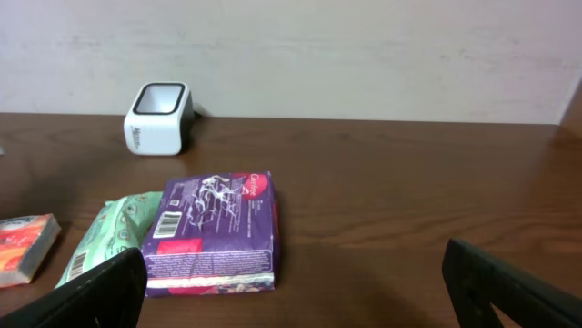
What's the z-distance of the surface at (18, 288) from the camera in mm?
270 mm

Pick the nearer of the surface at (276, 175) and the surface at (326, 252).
the surface at (326, 252)

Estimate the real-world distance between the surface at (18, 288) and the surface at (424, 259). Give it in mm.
391 mm

